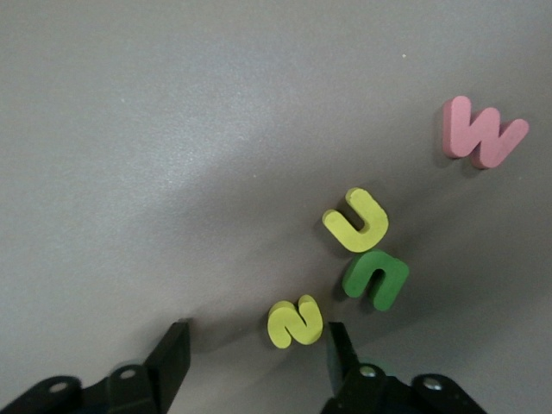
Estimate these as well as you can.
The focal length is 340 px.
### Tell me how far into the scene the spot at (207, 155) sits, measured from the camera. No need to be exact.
Approx. 147 millimetres.

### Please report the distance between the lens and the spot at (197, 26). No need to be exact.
Approx. 141 millimetres.

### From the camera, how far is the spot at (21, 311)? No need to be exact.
Approx. 152 millimetres.

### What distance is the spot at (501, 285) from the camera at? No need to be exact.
Approx. 158 millimetres.

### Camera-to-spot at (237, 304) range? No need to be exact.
Approx. 155 millimetres.

